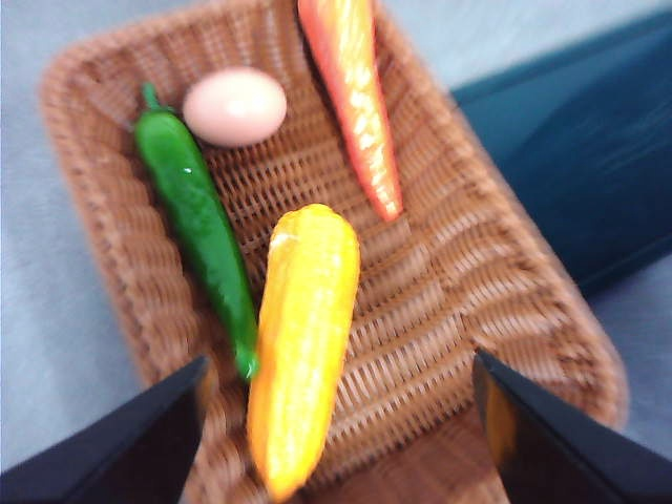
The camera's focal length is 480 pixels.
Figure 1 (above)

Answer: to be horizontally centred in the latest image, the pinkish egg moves right.
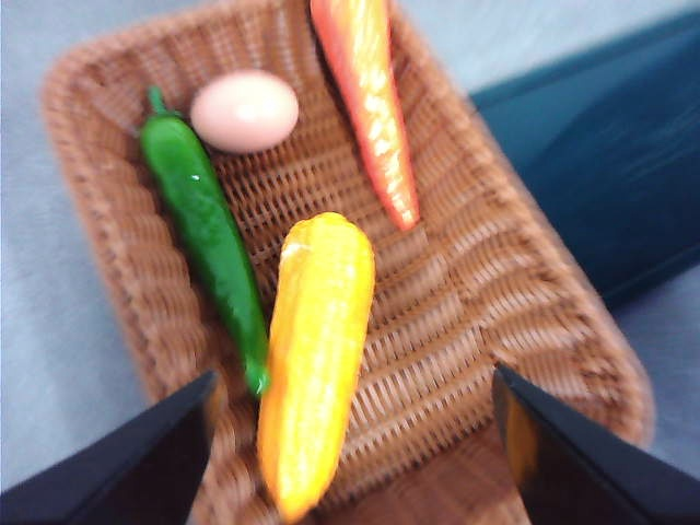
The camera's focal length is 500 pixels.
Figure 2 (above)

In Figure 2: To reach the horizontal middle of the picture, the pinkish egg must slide right.
